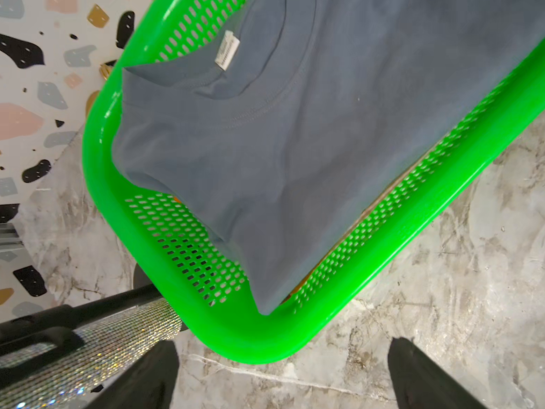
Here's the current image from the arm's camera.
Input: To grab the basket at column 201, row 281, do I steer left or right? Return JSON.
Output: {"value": "left"}
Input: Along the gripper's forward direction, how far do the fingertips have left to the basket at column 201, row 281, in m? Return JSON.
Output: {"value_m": 0.103}
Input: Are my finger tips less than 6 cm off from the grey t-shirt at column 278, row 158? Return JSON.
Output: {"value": false}
